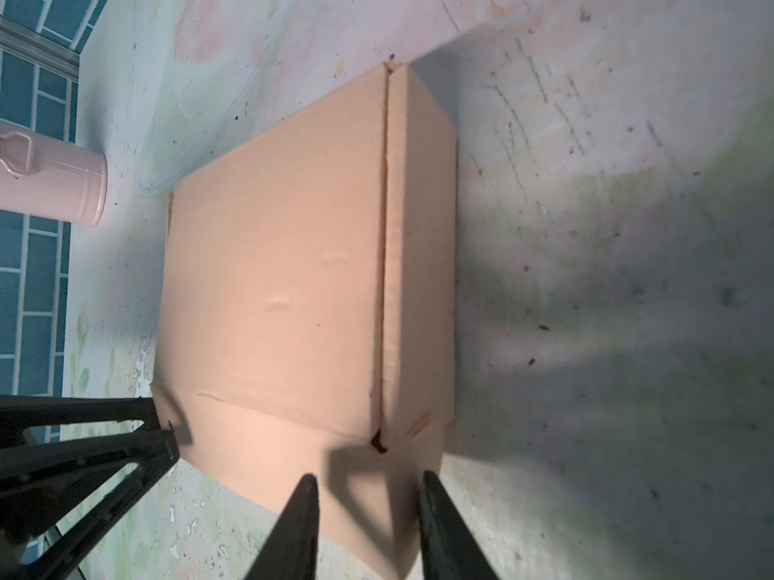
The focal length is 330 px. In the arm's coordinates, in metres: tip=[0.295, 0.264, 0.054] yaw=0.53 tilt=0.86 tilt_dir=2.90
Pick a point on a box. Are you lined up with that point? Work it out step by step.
Box: at (274, 276)
Spot straight below the gripper: (361, 487)
Gap right in the picture ≈ -0.033 m
Gap up in the picture ≈ 0.060 m
Picture right, in the arm's axes = (cos(yaw), sin(yaw)) = (cos(0.53), sin(0.53)) = (0.863, 0.506)
Picture up, in the arm's axes = (-sin(yaw), cos(yaw)) = (-0.506, 0.863)
Move = gap right × picture right + gap up × picture up = -0.033 × (0.863, 0.506) + 0.060 × (-0.506, 0.863) = (-0.059, 0.035) m
Target = tip + move = (0.295, 0.264) + (-0.059, 0.035) = (0.236, 0.299) m
Distance to move = √((-0.059)² + 0.035²) = 0.069 m
Lined up (within 0.02 m)? 0.069 ≥ 0.02, so no
